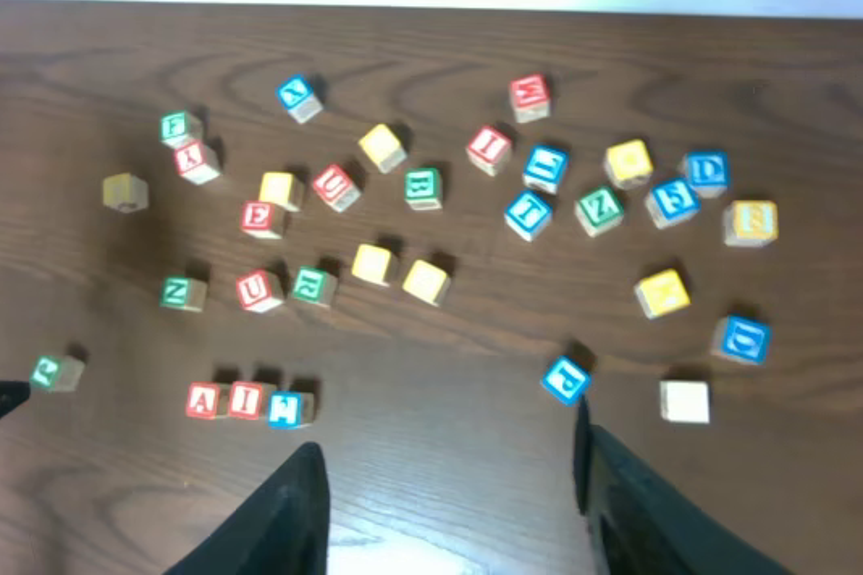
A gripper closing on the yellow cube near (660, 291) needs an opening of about 1.4 inches.
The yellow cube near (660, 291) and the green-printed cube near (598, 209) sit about 3.4 inches from each other.
